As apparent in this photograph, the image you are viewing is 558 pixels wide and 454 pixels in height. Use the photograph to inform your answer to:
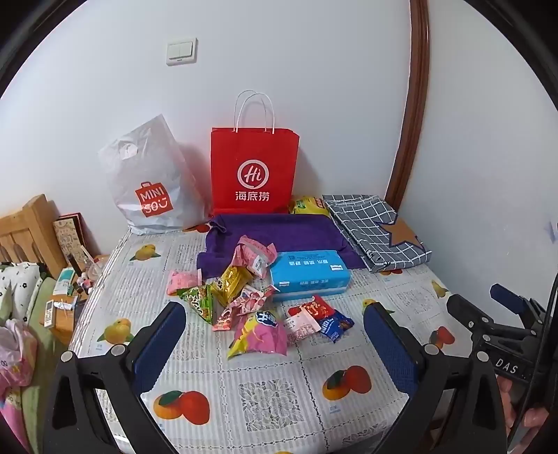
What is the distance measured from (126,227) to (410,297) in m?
0.93

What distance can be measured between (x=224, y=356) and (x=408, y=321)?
1.173 feet

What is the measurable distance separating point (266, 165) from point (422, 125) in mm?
620

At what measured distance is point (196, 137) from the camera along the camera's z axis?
55.4cm

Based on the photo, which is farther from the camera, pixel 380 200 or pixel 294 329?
pixel 380 200

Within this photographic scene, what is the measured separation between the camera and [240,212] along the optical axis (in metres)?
0.62

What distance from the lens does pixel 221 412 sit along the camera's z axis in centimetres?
21.4

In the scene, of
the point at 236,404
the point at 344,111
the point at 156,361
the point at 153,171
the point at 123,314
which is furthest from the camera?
the point at 344,111

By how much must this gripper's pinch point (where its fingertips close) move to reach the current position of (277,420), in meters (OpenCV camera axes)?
(0.003, 0.202, 0.082)

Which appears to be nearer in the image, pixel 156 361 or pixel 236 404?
pixel 156 361

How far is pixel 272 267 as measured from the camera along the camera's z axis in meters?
0.39

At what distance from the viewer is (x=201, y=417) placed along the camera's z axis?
202 mm

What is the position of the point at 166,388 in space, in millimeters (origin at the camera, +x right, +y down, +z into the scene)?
(-157, 210, 227)

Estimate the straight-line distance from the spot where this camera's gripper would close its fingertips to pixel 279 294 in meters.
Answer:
0.26

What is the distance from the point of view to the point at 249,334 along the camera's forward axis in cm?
27.1

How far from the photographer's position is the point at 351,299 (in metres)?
0.42

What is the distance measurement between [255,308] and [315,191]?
1.766ft

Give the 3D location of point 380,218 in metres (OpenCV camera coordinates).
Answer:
(0.358, -0.081, 0.663)

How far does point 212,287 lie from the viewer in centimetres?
40.3

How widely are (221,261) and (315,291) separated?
7.83 inches

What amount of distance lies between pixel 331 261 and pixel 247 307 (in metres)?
0.19

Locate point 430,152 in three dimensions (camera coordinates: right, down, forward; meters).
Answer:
(0.559, -0.324, 0.569)

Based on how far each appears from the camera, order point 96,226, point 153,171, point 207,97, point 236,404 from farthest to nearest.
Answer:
point 96,226 → point 207,97 → point 153,171 → point 236,404

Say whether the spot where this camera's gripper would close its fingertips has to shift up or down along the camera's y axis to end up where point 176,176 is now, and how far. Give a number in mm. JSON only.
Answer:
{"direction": "up", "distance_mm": 199}

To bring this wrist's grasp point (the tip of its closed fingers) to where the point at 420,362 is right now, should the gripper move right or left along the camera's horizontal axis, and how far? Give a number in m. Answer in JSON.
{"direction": "right", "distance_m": 0.054}

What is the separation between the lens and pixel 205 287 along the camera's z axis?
0.34 metres

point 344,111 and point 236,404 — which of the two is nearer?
point 236,404
